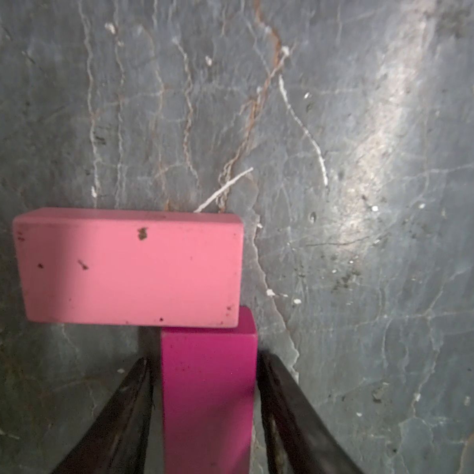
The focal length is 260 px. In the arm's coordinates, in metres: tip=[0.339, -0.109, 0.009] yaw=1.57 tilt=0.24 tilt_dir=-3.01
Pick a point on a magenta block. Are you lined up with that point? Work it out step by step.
Magenta block: pixel (207, 390)
Going straight down, the gripper lands at: (206, 376)
Error right in the picture ~ 0.001 m
Error up in the picture ~ 0.008 m, ignoring height (the point only appears below the landing spot because of the viewpoint)
Picture right, in the arm's axes = (cos(yaw), sin(yaw)) = (cos(1.57), sin(1.57)) = (0.001, 1.000)
Picture up, in the arm's axes = (-sin(yaw), cos(yaw)) = (-1.000, 0.001)
Move = error right * picture right + error up * picture up = 0.001 * (0.001, 1.000) + 0.008 * (-1.000, 0.001) = (-0.008, 0.001) m
New position = tip + move = (0.339, -0.109) + (-0.008, 0.001) = (0.331, -0.108) m
Length of the move = sqrt((-0.008)**2 + 0.001**2) = 0.008 m
Lined up (within 0.02 m)? 0.008 < 0.02, so yes
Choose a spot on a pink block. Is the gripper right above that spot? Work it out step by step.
Pink block: pixel (130, 266)
Going straight down, the gripper lands at: (206, 376)
Error right in the picture ~ -0.020 m
Error up in the picture ~ 0.045 m
Picture right, in the arm's axes = (cos(yaw), sin(yaw)) = (cos(1.57), sin(1.57)) = (0.001, 1.000)
Picture up, in the arm's axes = (-sin(yaw), cos(yaw)) = (-1.000, 0.001)
Move = error right * picture right + error up * picture up = -0.020 * (0.001, 1.000) + 0.045 * (-1.000, 0.001) = (-0.045, -0.020) m
New position = tip + move = (0.339, -0.109) + (-0.045, -0.020) = (0.294, -0.129) m
Length of the move = sqrt((-0.045)**2 + (-0.020)**2) = 0.049 m
Lined up (within 0.02 m)? 0.049 >= 0.02, so no
